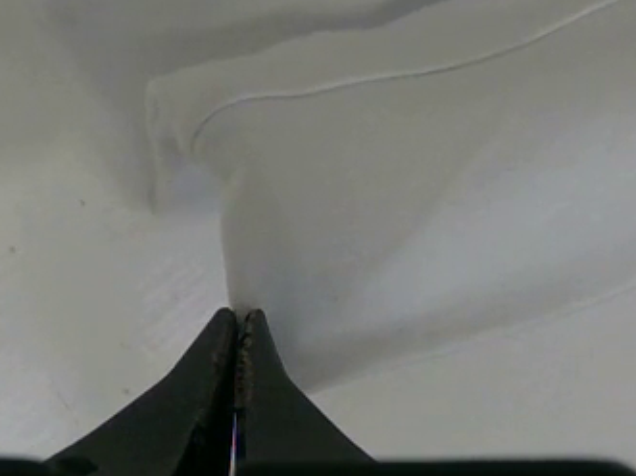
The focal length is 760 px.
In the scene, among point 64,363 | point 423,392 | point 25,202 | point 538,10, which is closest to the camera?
point 25,202

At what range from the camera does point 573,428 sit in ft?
1.173

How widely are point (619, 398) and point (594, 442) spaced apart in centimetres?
2.5

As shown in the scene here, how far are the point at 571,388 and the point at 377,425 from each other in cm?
9.8

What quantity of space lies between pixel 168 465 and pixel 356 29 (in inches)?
8.02

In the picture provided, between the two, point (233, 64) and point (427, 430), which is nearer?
point (233, 64)

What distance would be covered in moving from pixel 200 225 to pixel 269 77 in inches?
2.14

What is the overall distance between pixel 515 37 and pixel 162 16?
5.02 inches

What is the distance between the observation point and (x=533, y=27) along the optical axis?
0.279 metres

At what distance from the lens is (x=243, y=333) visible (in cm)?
12.9

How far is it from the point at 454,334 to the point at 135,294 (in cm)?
12.1

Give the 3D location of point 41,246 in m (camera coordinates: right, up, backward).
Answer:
(-0.088, -0.003, -0.235)

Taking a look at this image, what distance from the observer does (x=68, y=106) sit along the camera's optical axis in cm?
22.5

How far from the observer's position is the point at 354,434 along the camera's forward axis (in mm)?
309

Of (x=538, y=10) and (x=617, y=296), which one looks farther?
(x=617, y=296)

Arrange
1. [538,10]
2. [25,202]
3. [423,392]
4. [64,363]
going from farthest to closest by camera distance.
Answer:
1. [423,392]
2. [538,10]
3. [64,363]
4. [25,202]

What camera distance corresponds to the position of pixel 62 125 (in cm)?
22.6

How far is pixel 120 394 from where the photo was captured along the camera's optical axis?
262 millimetres

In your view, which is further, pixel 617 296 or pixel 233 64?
pixel 617 296

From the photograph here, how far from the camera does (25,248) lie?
0.234 metres

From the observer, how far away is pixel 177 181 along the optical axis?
0.246 metres

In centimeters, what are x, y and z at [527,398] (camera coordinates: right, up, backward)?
(9.2, -7.1, -33.9)

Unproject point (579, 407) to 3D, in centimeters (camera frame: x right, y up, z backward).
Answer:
(12.0, -7.8, -35.5)
